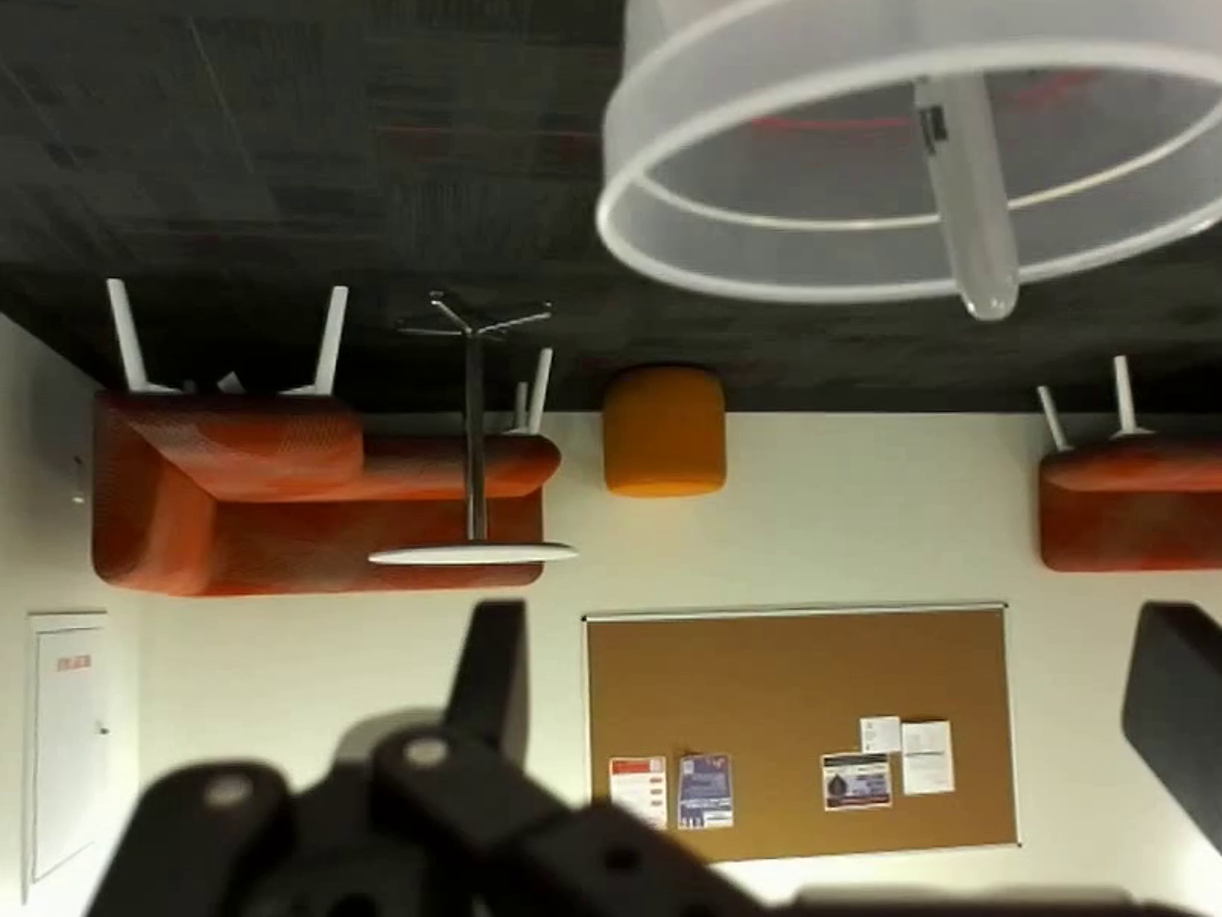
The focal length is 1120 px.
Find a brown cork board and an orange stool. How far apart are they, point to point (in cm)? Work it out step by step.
Brown cork board: pixel (751, 688), depth: about 455.7 cm
Orange stool: pixel (663, 418), depth: about 421.4 cm
Gap in the image plane: about 113.4 cm
Depth gap = 455.7 - 421.4 = 34.3 cm
Total distance = sqrt(gap in the image plane^2 + depth gap^2) = sqrt(113.4^2 + 34.3^2) = 118.5 cm
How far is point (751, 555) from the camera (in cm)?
457.7
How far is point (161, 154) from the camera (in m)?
2.145
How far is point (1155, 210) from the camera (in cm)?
17.0
